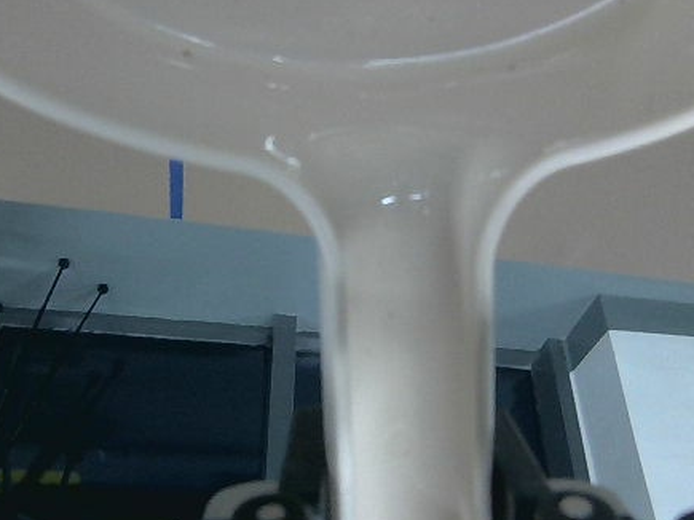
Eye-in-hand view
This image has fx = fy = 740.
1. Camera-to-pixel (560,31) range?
7 inches.
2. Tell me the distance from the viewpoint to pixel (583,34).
7 inches.
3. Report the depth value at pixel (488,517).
5 inches.
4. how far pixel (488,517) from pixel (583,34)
4 inches.
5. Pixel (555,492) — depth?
4 inches.
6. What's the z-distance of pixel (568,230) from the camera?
23 inches.
